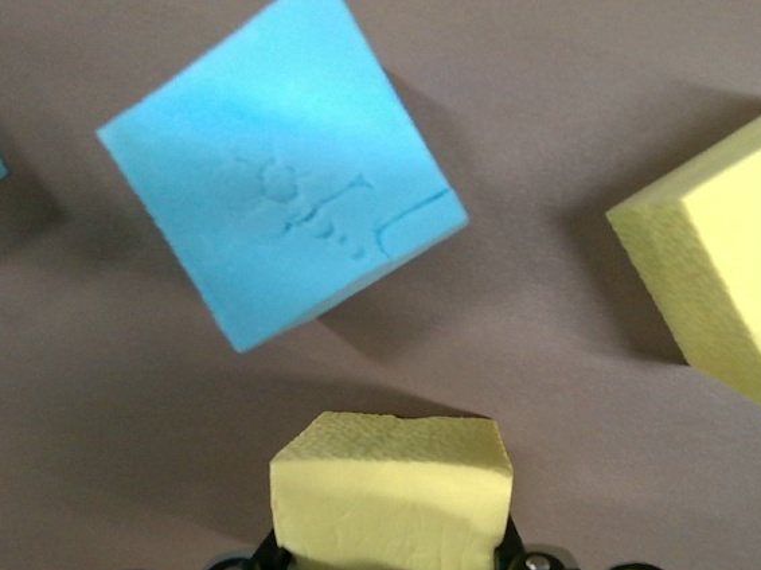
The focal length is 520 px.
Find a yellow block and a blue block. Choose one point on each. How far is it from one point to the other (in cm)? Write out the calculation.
Yellow block: at (390, 504), depth ≈ 12.0 cm
Blue block: at (285, 174), depth ≈ 11.3 cm
Difference in the image plane ≈ 7.8 cm
Depth difference = 12.0 − 11.3 = 0.7 cm
Distance = √(difference in the image plane² + depth difference²) = √(7.8² + 0.7²) = 7.8 cm
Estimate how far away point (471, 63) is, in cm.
16.0
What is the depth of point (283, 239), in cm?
11.5
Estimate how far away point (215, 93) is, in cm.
11.1
